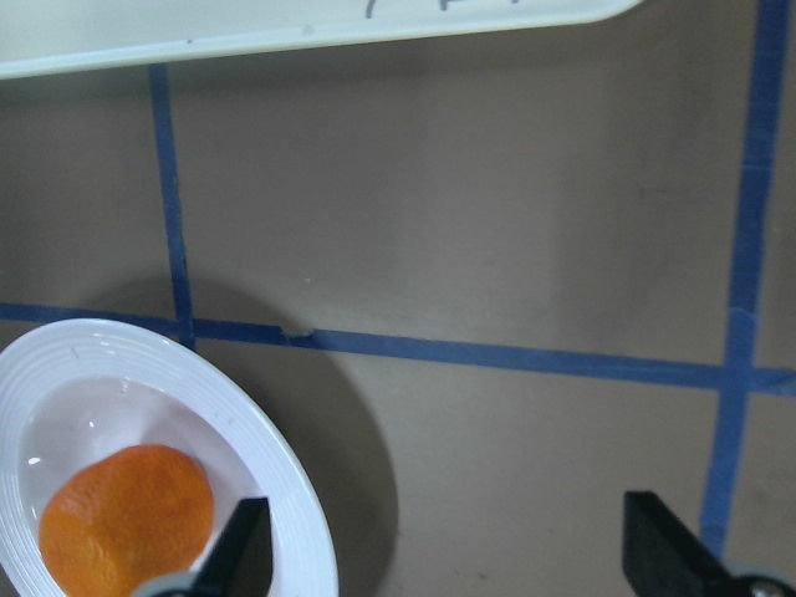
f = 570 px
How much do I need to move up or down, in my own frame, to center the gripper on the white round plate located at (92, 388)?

Up by 0.2 centimetres

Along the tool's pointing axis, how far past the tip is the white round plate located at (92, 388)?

About 12.7 centimetres

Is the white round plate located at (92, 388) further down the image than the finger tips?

No

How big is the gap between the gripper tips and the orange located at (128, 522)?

About 16.8 centimetres

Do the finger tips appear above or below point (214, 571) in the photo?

Above

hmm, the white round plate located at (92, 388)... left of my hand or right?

Left

